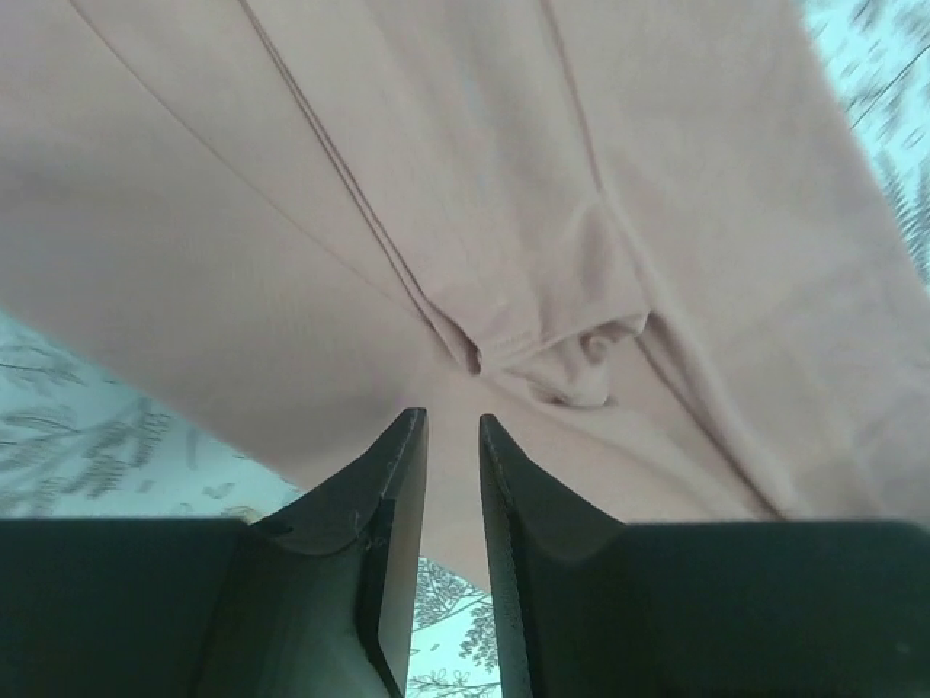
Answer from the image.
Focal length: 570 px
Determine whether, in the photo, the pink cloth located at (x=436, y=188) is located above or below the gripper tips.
Above
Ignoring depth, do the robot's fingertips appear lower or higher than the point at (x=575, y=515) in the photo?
Higher
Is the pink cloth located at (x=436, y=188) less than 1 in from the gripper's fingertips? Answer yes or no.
No
